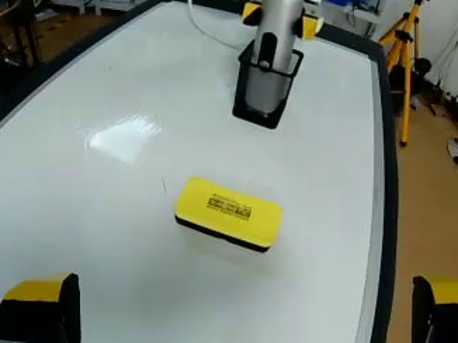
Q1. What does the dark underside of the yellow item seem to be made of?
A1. Felt or foam, by the look of it

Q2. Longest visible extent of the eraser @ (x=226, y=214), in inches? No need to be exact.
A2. End to end, the eraser @ (x=226, y=214) spans about 4 inches.

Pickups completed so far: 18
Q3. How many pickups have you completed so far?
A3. I have completed 18 pickups so far.

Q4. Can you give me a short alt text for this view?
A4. A yellow and black block-shaped item lies on a glossy white tabletop between two gripper fingers.

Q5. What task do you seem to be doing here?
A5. Possibly picking up the yellow block-shaped item

